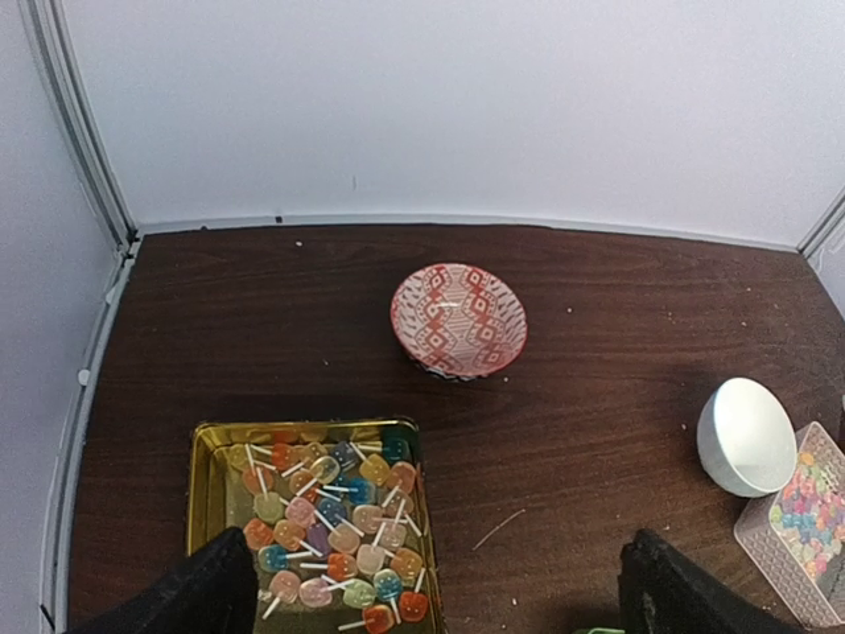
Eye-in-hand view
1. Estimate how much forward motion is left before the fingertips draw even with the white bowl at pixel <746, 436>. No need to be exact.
24 centimetres
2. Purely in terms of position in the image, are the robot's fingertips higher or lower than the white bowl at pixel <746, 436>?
Lower
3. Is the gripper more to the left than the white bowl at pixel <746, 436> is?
Yes
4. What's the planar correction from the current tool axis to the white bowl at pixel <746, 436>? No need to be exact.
Right by 32 centimetres, down by 17 centimetres
